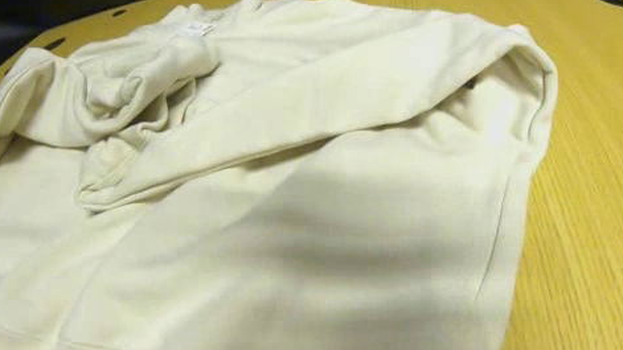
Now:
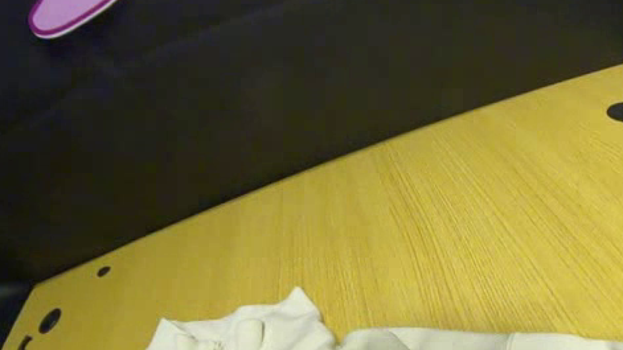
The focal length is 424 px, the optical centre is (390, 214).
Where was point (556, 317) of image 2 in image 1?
hidden
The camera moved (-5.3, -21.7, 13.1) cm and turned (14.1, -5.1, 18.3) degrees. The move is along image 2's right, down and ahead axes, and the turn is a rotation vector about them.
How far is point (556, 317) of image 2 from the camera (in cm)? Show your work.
In image 1: hidden, so can't triangulate
Depth by eye: about 27.6 cm
